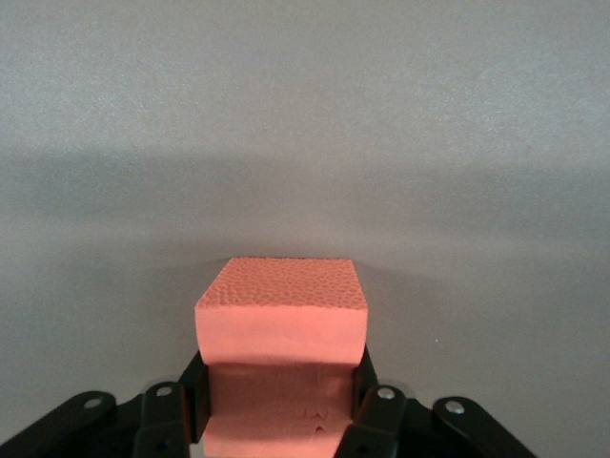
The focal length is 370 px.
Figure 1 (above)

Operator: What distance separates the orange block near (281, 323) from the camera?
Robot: The camera is separated from the orange block near (281, 323) by 12.8 cm.
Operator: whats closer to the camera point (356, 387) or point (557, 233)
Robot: From the camera's viewpoint, the closer of point (356, 387) and point (557, 233) is point (356, 387).
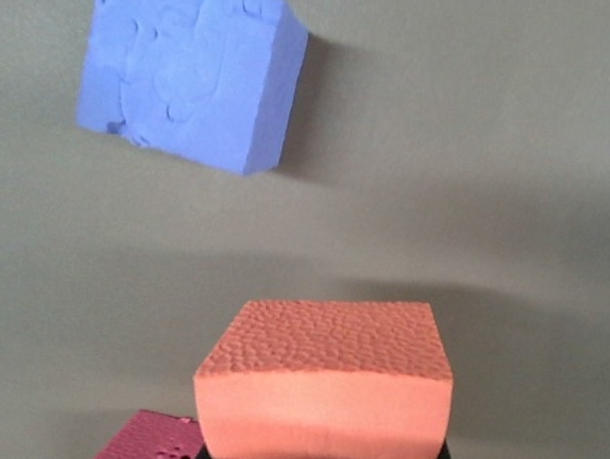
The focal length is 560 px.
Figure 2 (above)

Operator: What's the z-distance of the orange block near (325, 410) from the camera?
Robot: The orange block near (325, 410) sits 13.2 cm from the camera.
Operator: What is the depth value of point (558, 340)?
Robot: The distance between the lens and point (558, 340) is 24.5 cm.
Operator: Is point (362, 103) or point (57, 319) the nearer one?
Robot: In the depth comparison of point (362, 103) and point (57, 319), the closer one is point (362, 103).
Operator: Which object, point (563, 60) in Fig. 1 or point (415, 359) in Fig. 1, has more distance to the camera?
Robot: Comparing how far point (563, 60) in Fig. 1 and point (415, 359) in Fig. 1 are from the camera, the farther is point (415, 359) in Fig. 1.
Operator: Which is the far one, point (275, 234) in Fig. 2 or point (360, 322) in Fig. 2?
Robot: Between point (275, 234) in Fig. 2 and point (360, 322) in Fig. 2, the more distant from the lens is point (275, 234) in Fig. 2.
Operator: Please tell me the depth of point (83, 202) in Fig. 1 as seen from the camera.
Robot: The z-distance from the camera to point (83, 202) in Fig. 1 is 17.5 cm.
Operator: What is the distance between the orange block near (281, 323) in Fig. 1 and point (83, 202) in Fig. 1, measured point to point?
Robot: The straight-line distance between the orange block near (281, 323) in Fig. 1 and point (83, 202) in Fig. 1 is 11.8 cm.
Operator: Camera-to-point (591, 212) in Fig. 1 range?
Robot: Point (591, 212) in Fig. 1 is at a depth of 17.0 cm.
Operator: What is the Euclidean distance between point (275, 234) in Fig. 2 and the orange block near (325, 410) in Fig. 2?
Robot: The straight-line distance between point (275, 234) in Fig. 2 and the orange block near (325, 410) in Fig. 2 is 13.4 cm.
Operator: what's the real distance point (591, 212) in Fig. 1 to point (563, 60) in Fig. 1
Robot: The segment joining point (591, 212) in Fig. 1 and point (563, 60) in Fig. 1 has a length of 6.9 cm.
